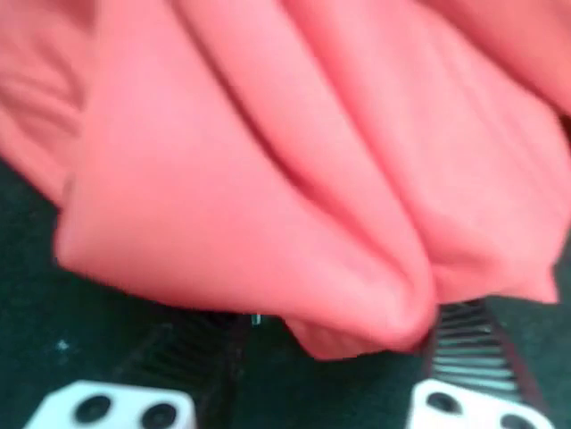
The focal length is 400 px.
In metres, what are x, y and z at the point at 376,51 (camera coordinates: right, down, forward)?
(0.023, -0.038, 0.098)

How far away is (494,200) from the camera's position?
100 millimetres

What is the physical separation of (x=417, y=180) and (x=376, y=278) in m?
0.026

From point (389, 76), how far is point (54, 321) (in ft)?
0.419

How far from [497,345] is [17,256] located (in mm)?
139

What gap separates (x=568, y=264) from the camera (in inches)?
4.96

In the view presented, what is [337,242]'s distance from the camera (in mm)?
94

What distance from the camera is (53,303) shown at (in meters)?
0.133

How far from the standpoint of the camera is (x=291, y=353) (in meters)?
0.134

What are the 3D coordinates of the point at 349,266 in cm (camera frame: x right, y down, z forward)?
(1.6, 1.3, 9.3)

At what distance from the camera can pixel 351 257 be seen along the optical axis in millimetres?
93

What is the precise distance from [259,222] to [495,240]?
0.188 ft

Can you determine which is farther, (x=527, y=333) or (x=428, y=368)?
(x=527, y=333)

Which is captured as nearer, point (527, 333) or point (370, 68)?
point (370, 68)

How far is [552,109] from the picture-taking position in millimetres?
105

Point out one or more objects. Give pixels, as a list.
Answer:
- red shirt (268,179)

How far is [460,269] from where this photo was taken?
101 mm
